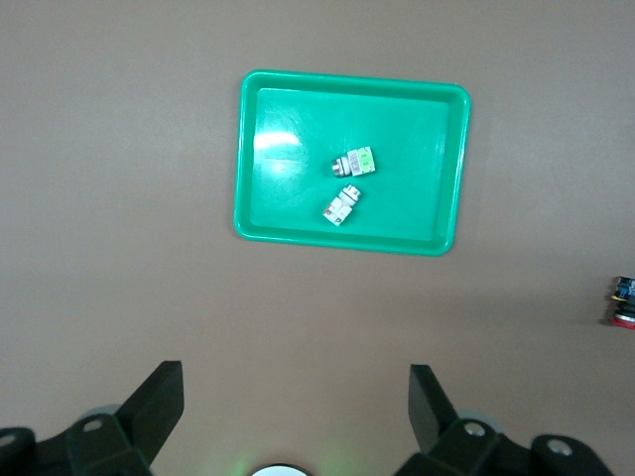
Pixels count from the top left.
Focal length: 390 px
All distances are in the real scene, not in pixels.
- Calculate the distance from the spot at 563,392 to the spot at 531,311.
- 15.4 cm
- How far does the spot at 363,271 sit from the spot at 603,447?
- 51.5 cm
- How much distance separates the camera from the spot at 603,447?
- 65.3 cm
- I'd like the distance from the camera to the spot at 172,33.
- 57.5 cm
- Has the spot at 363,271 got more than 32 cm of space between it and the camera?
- Yes
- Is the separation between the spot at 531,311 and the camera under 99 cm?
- Yes
